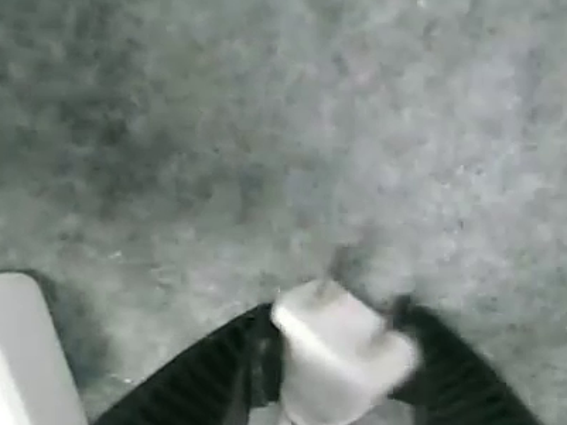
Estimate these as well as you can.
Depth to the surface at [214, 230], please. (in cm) 11.9 centimetres
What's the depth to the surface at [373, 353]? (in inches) 4.2 inches
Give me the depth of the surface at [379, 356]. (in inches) 4.2 inches
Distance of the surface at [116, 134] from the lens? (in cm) 11.2 centimetres
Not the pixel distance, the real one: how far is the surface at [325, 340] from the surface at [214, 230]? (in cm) 3.0 centimetres
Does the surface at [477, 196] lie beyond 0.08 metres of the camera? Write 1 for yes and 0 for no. 1
